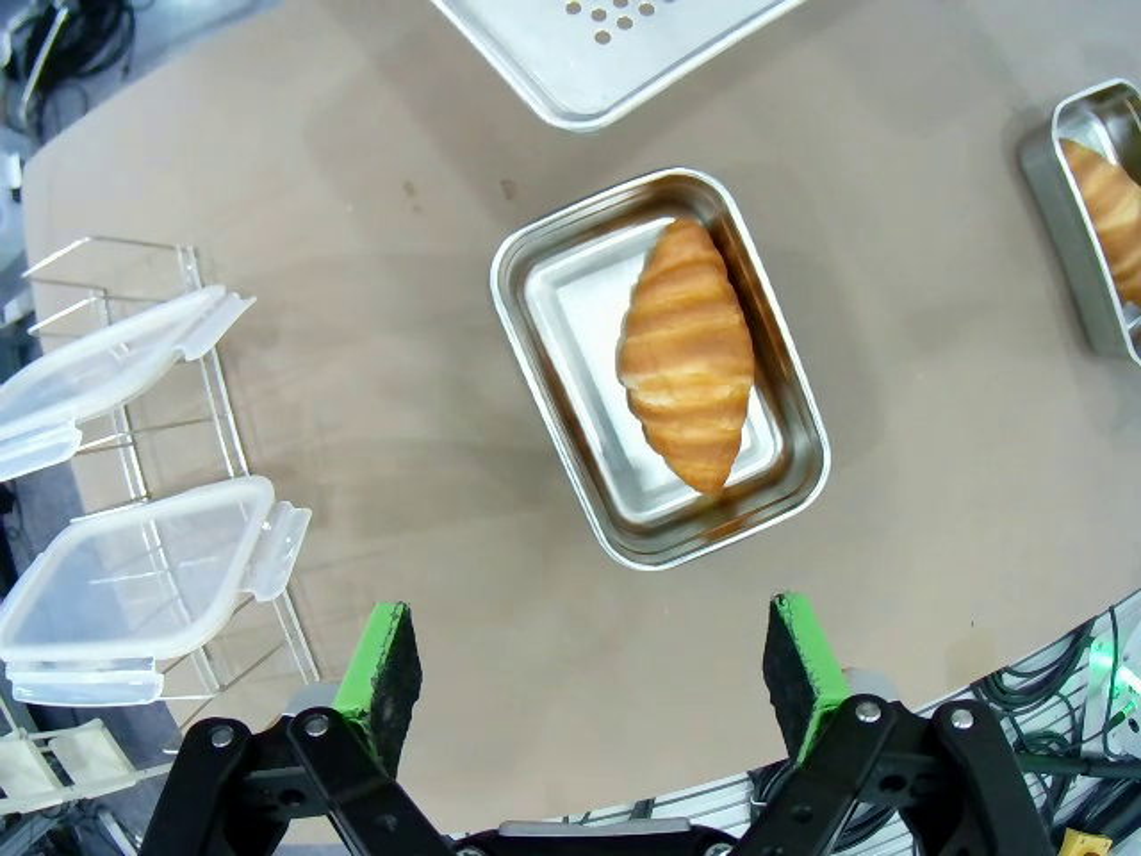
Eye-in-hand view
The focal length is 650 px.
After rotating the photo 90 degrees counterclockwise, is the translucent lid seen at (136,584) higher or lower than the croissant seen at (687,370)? Lower
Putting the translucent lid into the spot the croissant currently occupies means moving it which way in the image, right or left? Right
